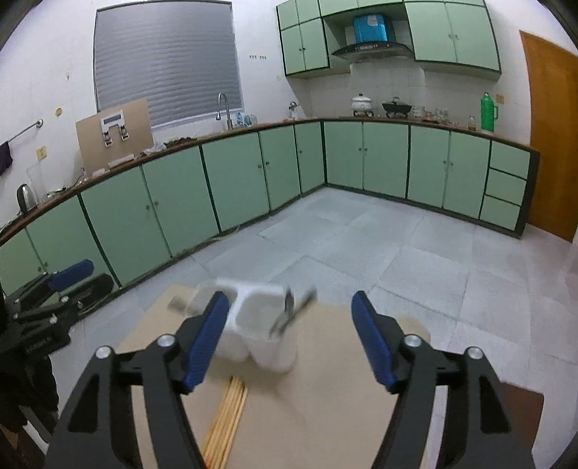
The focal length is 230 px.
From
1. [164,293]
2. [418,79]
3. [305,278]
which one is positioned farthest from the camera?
[418,79]

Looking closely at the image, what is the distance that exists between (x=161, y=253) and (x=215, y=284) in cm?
133.3

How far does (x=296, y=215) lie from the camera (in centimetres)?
199.5

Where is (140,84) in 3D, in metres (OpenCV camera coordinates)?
(-1.227, -1.251, 1.309)

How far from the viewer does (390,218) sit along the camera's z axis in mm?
1781

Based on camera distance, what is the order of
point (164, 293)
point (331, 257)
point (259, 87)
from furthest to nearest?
point (259, 87), point (331, 257), point (164, 293)

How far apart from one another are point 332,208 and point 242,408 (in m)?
1.898

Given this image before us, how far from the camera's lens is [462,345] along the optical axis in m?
0.711

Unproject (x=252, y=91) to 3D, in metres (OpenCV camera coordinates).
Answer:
(-0.383, -1.526, 2.103)

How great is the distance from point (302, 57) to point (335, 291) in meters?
2.446

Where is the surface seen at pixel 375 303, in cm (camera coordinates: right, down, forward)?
(42.7, 33.7, 104.3)

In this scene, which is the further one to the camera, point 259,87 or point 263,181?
point 259,87

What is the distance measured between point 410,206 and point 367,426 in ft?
6.780

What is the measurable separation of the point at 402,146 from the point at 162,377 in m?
2.141

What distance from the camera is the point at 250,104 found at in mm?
2144

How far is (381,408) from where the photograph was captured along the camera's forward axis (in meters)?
0.237

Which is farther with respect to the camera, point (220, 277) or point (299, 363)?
point (220, 277)

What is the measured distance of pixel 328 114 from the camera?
265.6cm

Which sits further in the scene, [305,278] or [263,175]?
[263,175]

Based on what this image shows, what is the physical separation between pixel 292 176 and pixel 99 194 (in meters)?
1.628

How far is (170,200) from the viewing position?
1.371m

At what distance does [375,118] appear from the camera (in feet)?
5.950

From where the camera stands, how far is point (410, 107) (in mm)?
1710
